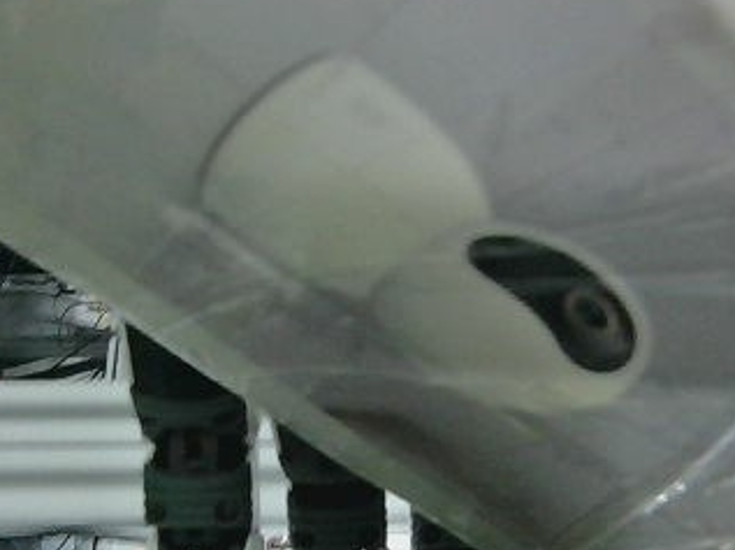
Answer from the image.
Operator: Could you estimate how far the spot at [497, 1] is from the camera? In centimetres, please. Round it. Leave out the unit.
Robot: 8
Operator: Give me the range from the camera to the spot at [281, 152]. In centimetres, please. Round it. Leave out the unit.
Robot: 9
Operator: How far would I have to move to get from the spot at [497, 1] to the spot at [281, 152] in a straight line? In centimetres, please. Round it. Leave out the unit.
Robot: 2
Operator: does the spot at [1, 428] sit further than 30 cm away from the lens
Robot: Yes
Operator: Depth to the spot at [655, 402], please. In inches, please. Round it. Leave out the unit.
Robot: 4
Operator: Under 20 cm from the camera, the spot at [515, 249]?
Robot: Yes
